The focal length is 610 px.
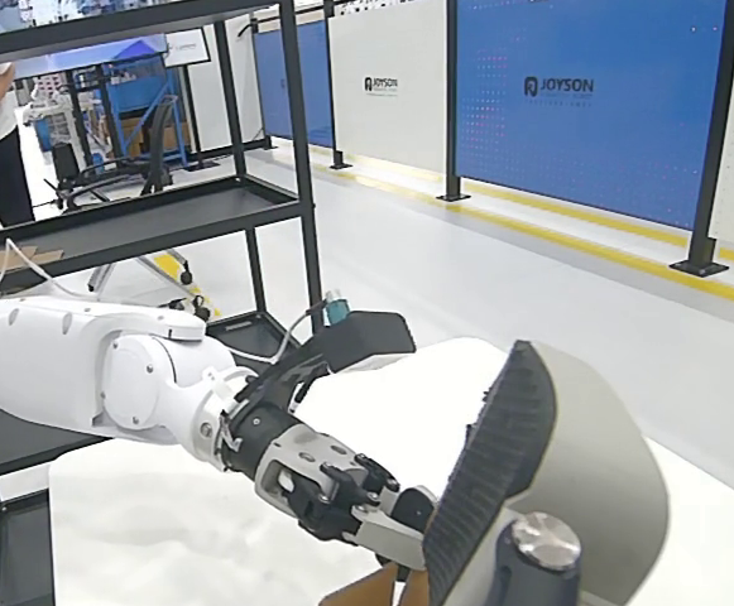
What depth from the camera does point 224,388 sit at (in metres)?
0.435

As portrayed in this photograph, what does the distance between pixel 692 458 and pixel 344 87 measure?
226.8 centimetres

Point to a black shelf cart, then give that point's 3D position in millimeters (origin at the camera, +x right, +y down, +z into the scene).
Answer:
(238, 212), at (-206, -144, 992)

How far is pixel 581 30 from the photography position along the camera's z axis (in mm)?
2103

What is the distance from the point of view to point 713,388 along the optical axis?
148.7 cm

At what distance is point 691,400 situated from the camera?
1.451 m

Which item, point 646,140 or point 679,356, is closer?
point 679,356

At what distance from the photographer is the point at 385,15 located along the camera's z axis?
2.721m

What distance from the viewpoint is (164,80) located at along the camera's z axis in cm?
313.6

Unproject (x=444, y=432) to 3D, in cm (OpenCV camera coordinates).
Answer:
(7.8, 13.6, 66.7)

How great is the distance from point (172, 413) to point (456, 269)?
1.721 meters

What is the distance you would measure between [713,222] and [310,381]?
1788 millimetres

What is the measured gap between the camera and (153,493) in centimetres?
58.9

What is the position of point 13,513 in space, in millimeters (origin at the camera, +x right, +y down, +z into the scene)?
(-631, 389, 1009)

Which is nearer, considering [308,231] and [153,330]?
[153,330]

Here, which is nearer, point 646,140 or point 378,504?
point 378,504

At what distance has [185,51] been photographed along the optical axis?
303.3 cm

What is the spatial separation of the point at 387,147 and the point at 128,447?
2376mm
